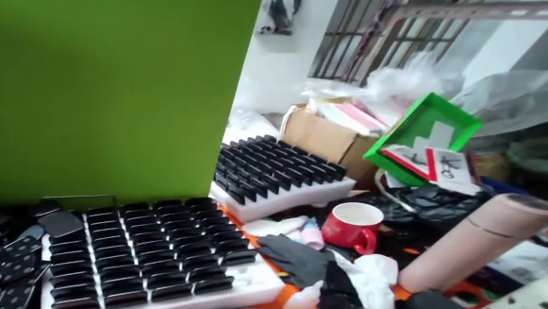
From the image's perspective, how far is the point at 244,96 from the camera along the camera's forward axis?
1.127 meters

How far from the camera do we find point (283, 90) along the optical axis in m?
1.246

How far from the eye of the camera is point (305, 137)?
0.952 meters

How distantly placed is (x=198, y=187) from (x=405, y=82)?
0.599 m

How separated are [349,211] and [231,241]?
256 mm

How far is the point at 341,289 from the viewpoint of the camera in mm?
520

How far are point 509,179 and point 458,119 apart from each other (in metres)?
1.483

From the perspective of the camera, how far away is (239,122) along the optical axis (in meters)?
0.988

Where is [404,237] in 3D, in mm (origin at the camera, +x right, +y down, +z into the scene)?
(258, 231, 712)

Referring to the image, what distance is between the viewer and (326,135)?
889mm

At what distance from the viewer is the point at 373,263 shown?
1.865ft

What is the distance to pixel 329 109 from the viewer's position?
925mm

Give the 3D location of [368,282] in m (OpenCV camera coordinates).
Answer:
(0.158, 0.280, 0.527)

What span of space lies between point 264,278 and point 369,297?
0.569 ft

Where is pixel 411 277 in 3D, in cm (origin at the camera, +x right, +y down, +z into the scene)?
(22.7, 27.6, 56.1)

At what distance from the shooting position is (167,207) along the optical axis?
0.534 m

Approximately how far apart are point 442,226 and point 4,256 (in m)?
0.842
